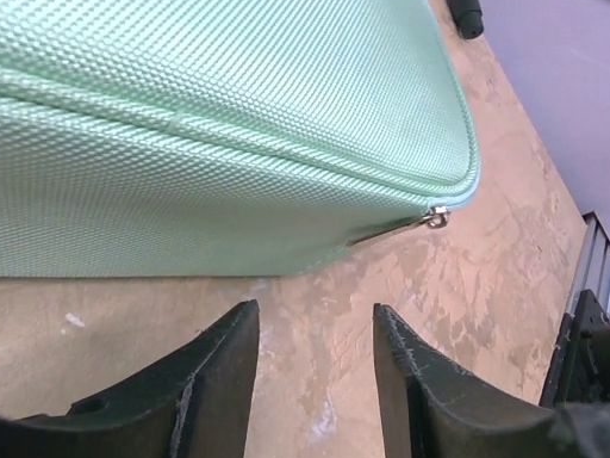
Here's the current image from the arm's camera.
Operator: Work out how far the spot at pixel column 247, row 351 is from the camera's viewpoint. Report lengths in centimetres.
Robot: 12.4 cm.
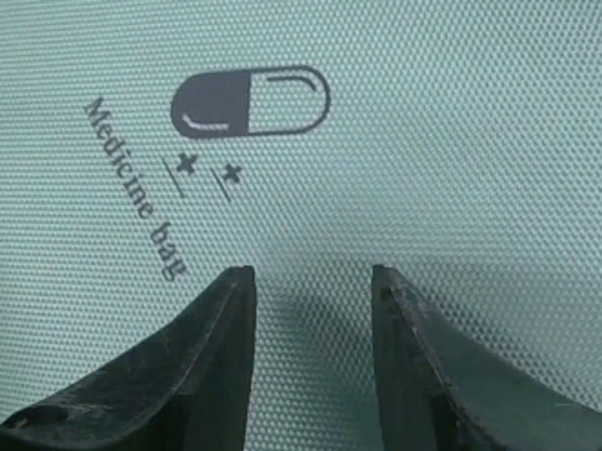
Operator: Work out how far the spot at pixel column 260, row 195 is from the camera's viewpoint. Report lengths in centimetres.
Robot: 16.7 cm.
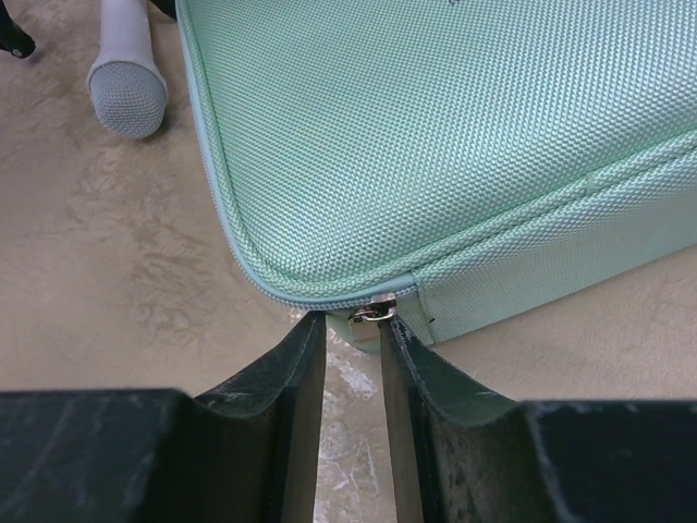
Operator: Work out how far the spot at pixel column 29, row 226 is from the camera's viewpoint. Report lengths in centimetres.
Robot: 30.4 cm.
